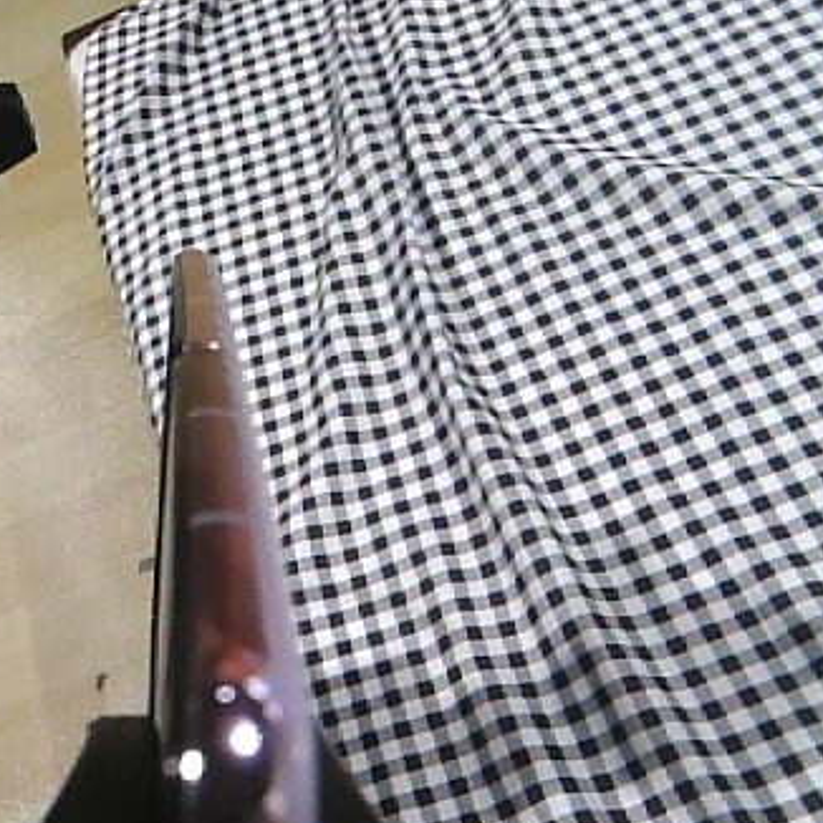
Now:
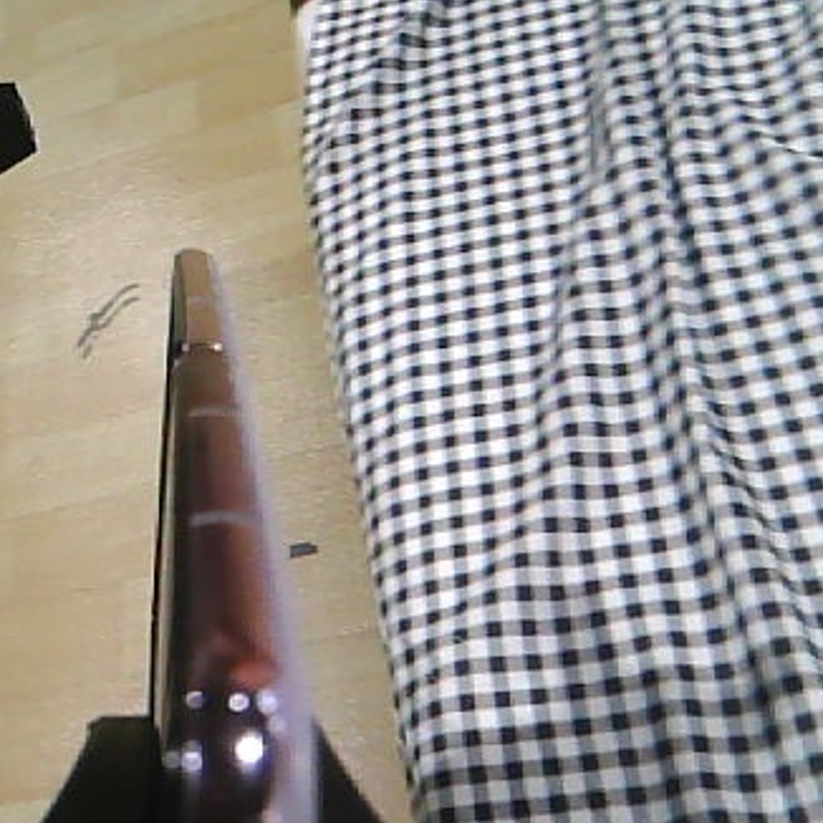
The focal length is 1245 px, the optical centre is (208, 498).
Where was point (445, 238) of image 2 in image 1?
[218, 238]
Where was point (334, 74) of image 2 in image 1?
[106, 107]
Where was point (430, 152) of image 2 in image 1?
[197, 165]
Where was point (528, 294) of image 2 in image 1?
[294, 275]
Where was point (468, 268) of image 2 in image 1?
[241, 261]
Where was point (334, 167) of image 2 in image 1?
[114, 189]
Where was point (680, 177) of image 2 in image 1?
[412, 158]
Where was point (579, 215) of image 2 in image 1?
[329, 201]
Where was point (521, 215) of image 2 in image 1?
[281, 209]
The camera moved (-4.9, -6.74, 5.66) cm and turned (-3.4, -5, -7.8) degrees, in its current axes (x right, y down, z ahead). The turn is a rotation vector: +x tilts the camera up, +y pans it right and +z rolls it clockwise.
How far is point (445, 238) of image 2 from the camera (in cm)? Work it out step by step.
In image 1: (218, 238)
Lens distortion: small
Corrected for the turn = (218, 238) rotated by (3.4, 5, 7.8) degrees = (369, 170)
Parallax in x = 369 − 445 = -76 px
Pixels from centre = 369 − 208 = 161 px
Depth = (focal length × move right − pixels from centre × move ahead) ÷ parallax = (1245 × (-4.9) − 161 × 5.66) ÷ (-76) = (-6100.5 − 911.26) ÷ (-76) = -7011.76 ÷ (-76) = 92.3 cm
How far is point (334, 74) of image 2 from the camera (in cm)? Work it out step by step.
In image 1: (106, 107)
Lens distortion: small
Corrected for the turn = (106, 107) rotated by (3.4, 5, 7.8) degrees = (274, 22)
Parallax in x = 274 − 334 = -60 px
Pixels from centre = 274 − 208 = 66 px
Depth = (focal length × move right − pixels from centre × move ahead) ÷ parallax = (1245 × (-4.9) − 66 × 5.66) ÷ (-60) = (-6100.5 − 373.56) ÷ (-60) = -6474.06 ÷ (-60) = 107.9 cm
